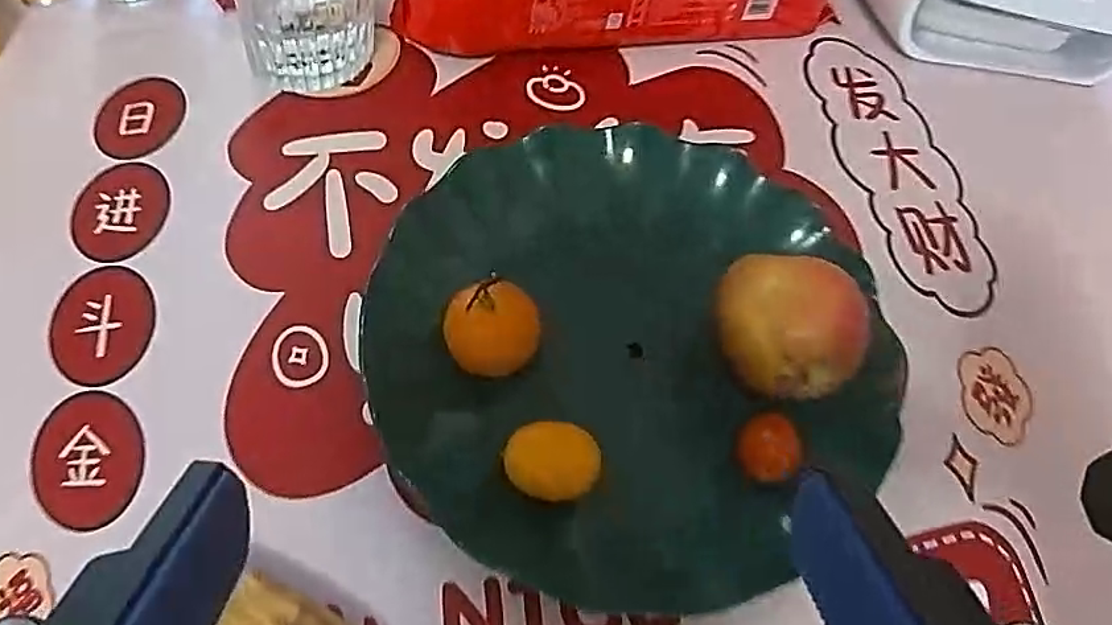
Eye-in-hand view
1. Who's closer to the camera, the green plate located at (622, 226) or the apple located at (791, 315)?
apple
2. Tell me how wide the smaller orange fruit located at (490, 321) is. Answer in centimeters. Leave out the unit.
4.0
